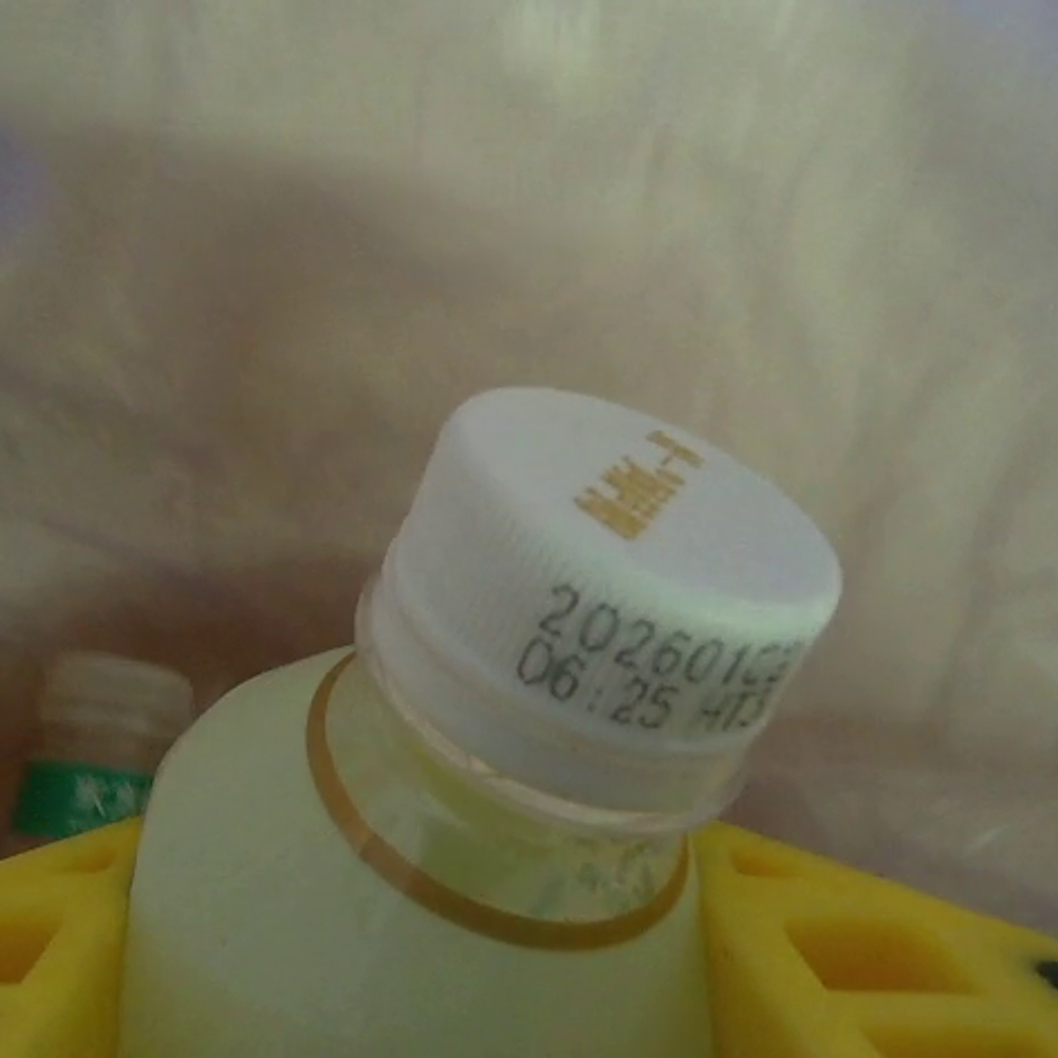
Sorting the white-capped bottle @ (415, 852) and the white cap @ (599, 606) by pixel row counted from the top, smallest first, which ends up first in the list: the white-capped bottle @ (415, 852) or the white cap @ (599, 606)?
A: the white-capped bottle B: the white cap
B: the white cap

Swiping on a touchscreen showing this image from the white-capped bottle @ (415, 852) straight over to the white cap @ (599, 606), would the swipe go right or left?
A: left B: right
B: right

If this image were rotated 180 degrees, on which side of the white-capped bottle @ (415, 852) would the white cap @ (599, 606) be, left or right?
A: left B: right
A: left

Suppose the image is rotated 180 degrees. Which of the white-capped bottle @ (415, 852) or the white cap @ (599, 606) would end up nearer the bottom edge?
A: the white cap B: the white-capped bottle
A: the white cap

